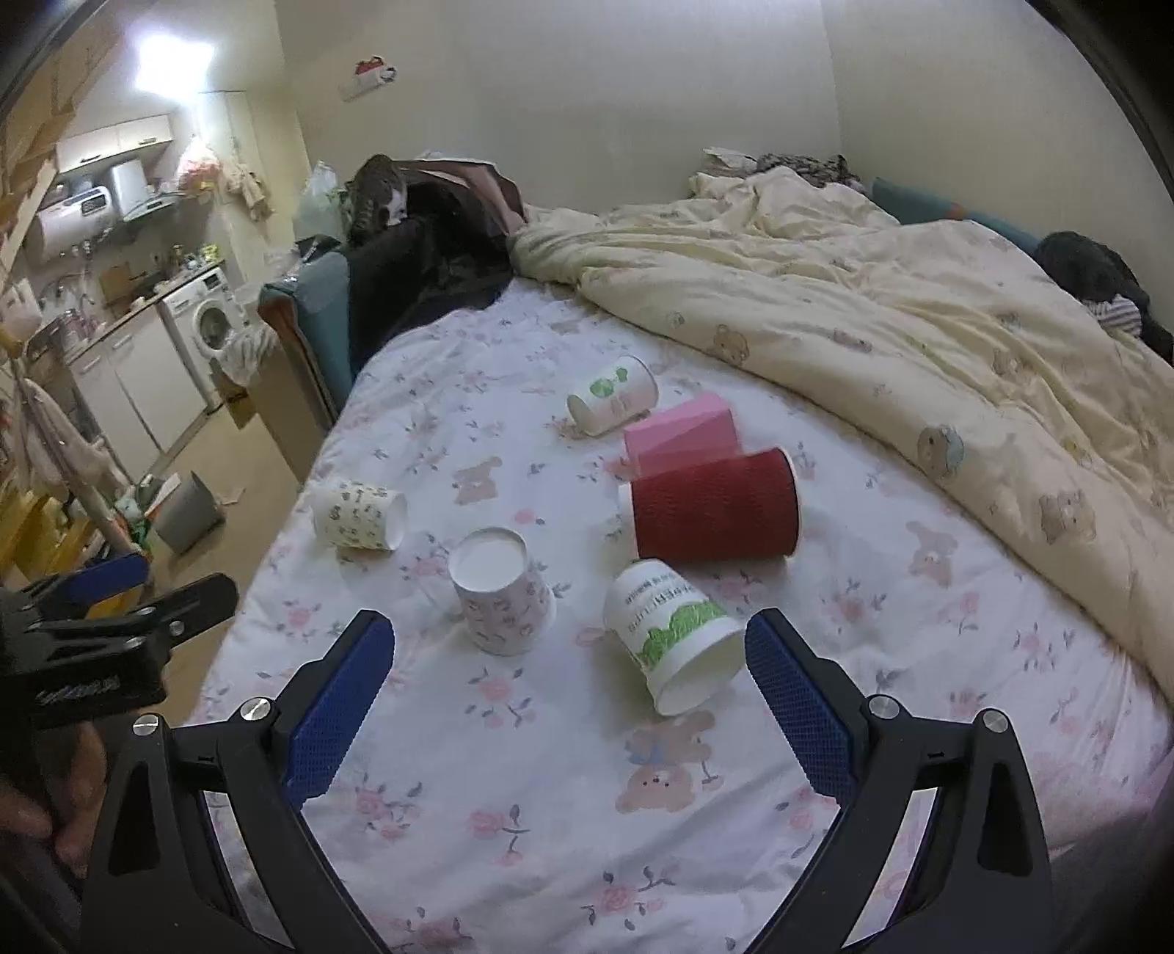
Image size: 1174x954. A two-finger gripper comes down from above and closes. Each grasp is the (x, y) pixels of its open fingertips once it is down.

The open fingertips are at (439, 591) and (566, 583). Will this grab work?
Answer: Yes

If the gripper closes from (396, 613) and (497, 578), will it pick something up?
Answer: No

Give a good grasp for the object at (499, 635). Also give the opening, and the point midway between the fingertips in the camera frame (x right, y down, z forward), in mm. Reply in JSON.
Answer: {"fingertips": [[446, 611], [551, 569]], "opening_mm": 76, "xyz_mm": [-46, 68, 296]}

